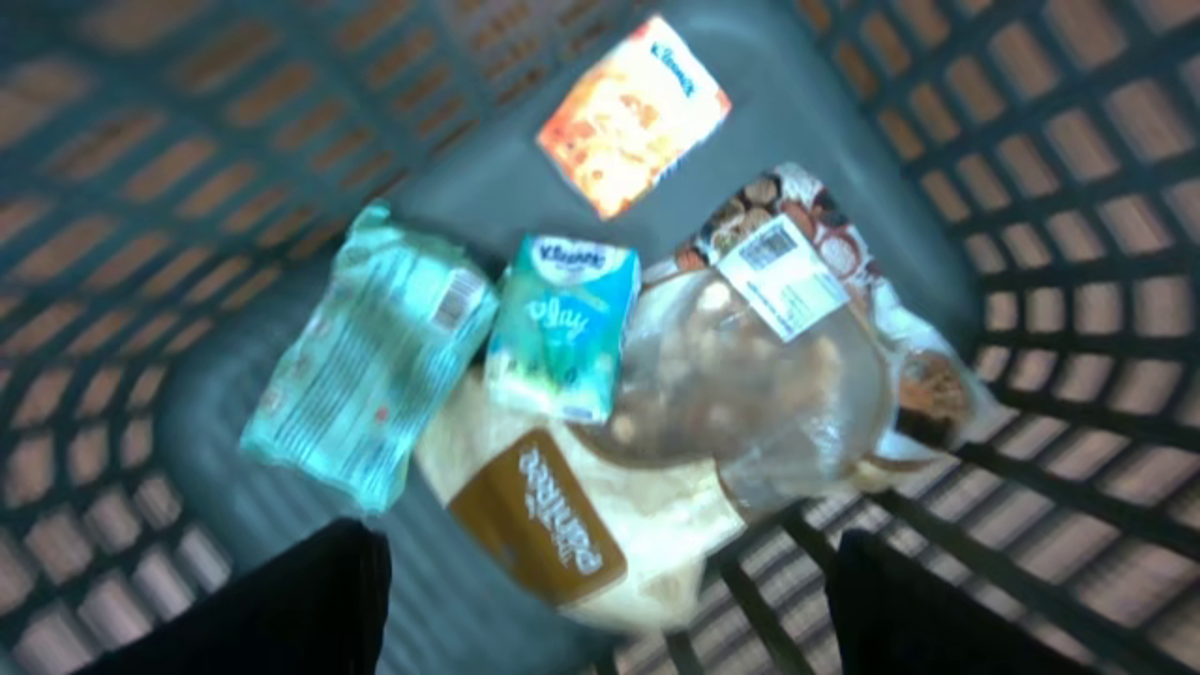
Side to side, the width of the teal packet at <368, 372> is about 0.067m.
From the lens, the teal packet at <368, 372> is about 0.265m away.
Measured end to end, the teal packet at <368, 372> is approximately 0.115m.
